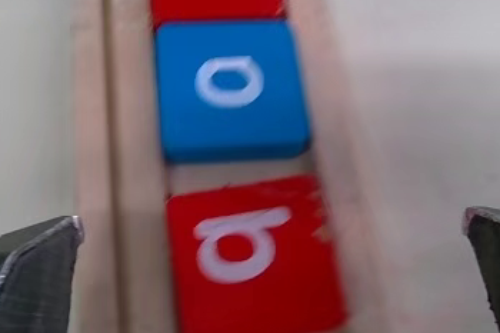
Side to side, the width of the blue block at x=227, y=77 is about 3.1 cm.
